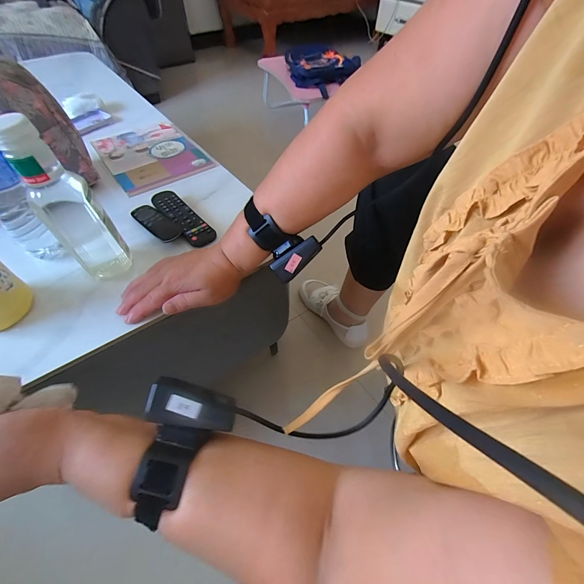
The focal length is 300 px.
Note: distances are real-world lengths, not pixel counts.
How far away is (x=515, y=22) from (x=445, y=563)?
0.949ft

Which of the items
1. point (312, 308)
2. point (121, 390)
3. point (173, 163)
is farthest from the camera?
point (312, 308)

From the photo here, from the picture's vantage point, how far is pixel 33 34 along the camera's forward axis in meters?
1.46

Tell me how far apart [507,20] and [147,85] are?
7.254 ft

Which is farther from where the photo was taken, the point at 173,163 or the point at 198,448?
the point at 173,163

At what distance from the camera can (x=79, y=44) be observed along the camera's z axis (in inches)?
61.32

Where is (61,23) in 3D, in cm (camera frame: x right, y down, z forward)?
(-114.1, -132.6, 149.1)

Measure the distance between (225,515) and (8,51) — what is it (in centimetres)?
222.5

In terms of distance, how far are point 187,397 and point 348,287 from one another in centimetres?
55.2

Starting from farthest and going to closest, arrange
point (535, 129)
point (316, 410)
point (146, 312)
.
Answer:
point (146, 312) > point (316, 410) > point (535, 129)

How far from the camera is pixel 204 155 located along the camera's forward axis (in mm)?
650

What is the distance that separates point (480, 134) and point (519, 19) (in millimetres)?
61

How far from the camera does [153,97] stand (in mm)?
1875

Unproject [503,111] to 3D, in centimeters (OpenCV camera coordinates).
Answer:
(12.9, -11.0, 19.0)

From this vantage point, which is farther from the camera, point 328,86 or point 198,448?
point 328,86

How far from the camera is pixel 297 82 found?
1.36 meters

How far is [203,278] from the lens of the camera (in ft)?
1.24

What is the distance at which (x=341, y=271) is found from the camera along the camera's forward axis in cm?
87.1

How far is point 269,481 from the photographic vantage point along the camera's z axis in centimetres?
21.8

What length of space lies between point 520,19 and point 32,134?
41.8 cm

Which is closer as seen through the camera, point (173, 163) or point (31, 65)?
point (173, 163)

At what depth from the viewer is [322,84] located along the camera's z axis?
1351mm

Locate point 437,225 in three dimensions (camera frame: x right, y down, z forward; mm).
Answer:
(118, -54, 249)
